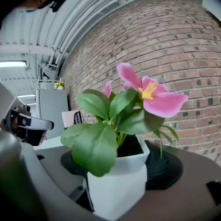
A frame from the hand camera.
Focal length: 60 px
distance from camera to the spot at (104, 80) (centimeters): 58.9
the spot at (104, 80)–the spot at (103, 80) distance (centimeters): 2.1
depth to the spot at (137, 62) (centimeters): 36.9
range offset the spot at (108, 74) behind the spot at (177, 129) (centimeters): 28.6
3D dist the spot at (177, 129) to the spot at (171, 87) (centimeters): 26.1
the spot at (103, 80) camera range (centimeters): 59.8
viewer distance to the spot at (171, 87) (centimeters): 26.5
